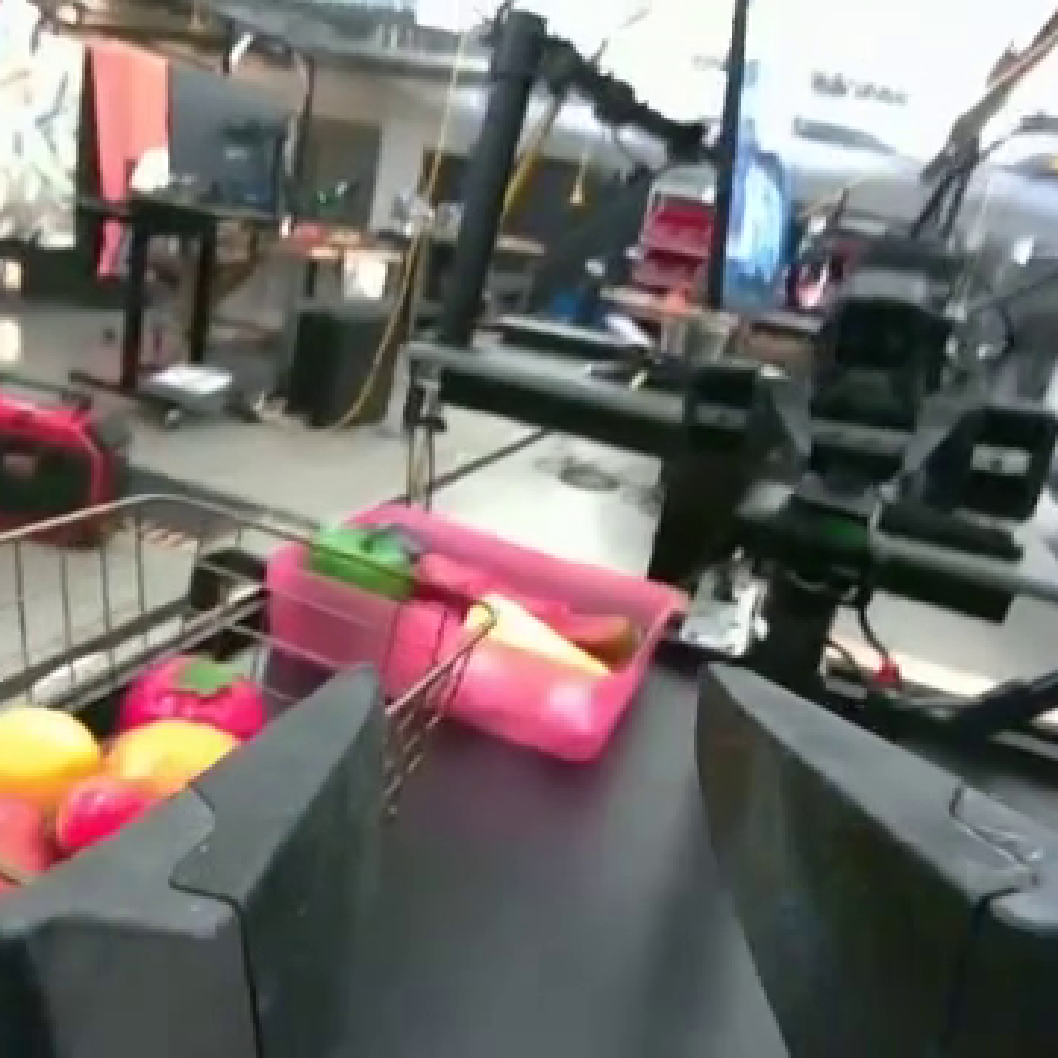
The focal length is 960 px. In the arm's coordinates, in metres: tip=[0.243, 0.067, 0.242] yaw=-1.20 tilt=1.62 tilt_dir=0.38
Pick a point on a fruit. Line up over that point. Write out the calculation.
Fruit: pixel (27, 753)
Where the gripper would land: below the image
Gap right in the image ≈ -0.158 m
Gap up in the image ≈ 0.255 m
Image right, in the arm's axes = (cos(yaw), sin(yaw)) = (cos(-1.20), sin(-1.20)) = (0.362, -0.932)
Image up, in the arm's axes = (-sin(yaw), cos(yaw)) = (0.932, 0.362)
Move = gap right × image right + gap up × image up = -0.158 × (0.362, -0.932) + 0.255 × (0.932, 0.362) = (0.180, 0.240) m
Target = tip + move = (0.243, 0.067) + (0.180, 0.240) = (0.423, 0.307) m
Length of the move = √(0.180² + 0.240²) = 0.300 m
Lined up already (within 0.02 m)? 0.300 ≥ 0.02, so no
